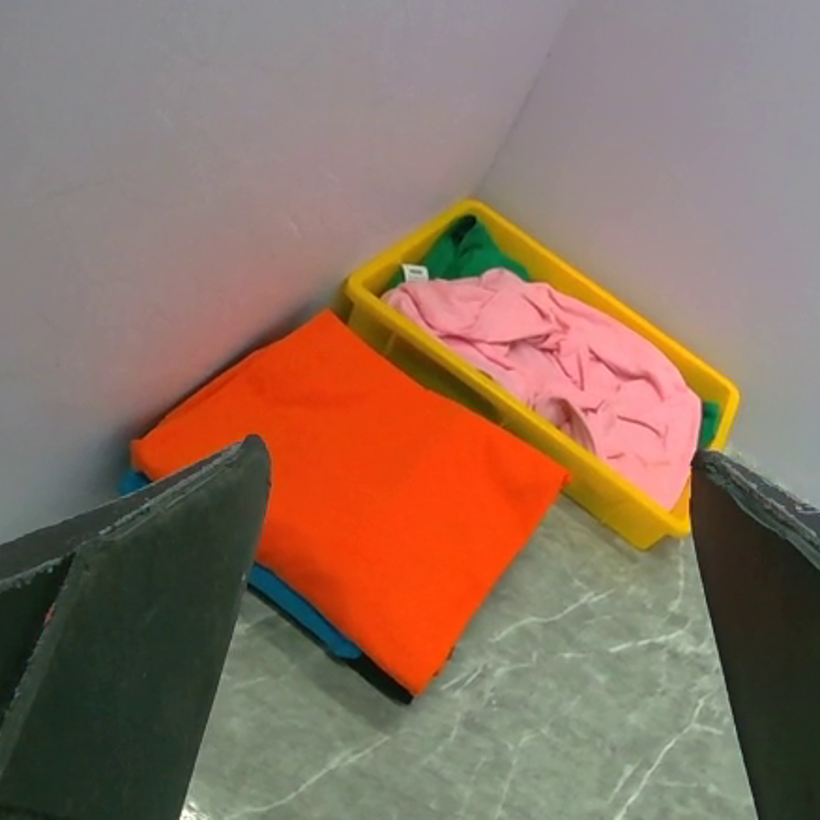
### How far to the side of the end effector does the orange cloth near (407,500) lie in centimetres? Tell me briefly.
My estimate is 6.5 cm to the left.

